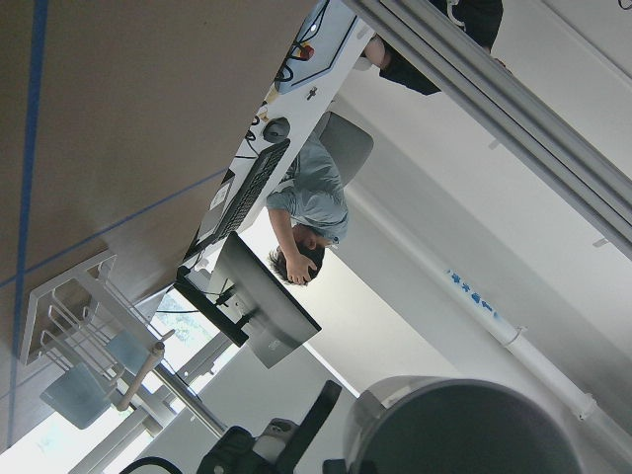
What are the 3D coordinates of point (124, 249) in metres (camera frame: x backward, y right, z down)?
(-0.751, -0.313, 0.016)

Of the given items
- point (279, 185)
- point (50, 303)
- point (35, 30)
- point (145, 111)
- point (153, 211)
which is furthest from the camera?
point (279, 185)

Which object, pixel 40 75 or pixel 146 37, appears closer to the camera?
pixel 40 75

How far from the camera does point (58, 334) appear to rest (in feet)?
2.58

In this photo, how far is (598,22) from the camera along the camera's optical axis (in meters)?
1.99

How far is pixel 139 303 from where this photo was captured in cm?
105.1

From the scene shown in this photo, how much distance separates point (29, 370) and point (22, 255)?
40.3 cm

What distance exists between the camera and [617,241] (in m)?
0.55

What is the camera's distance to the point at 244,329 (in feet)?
4.51

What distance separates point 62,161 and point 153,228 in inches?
13.12

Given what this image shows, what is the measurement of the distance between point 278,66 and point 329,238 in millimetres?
1298

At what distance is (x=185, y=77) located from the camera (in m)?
0.52

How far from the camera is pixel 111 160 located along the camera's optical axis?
1.726 feet

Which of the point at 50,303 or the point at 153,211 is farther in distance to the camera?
the point at 153,211

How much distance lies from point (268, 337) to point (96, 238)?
0.72 metres

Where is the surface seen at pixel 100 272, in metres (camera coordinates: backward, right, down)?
(-0.732, -0.345, 0.052)

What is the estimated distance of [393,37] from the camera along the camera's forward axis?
22.33 inches

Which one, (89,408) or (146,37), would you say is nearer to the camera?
(146,37)

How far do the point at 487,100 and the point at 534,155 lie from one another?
0.288 ft

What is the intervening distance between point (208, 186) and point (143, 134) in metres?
0.30

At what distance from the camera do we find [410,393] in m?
0.20

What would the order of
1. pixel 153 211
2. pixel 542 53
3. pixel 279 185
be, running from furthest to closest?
1. pixel 542 53
2. pixel 279 185
3. pixel 153 211

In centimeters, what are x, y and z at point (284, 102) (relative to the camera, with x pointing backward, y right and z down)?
(-113.8, -7.8, -34.1)
